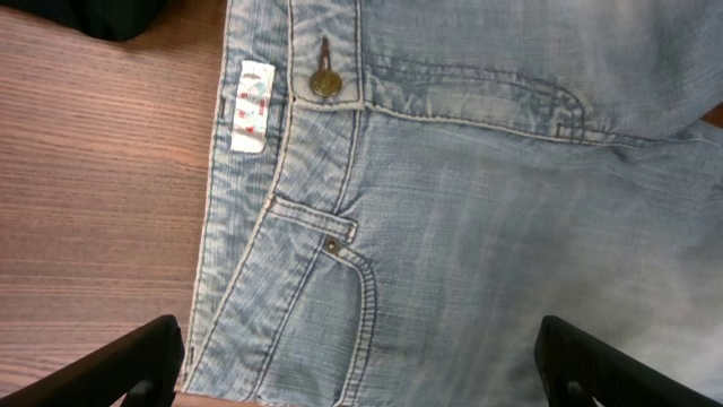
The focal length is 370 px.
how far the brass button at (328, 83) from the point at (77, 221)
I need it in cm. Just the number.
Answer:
16.3
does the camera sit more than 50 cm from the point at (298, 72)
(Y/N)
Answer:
N.
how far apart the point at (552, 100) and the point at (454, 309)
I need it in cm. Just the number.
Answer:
14.9
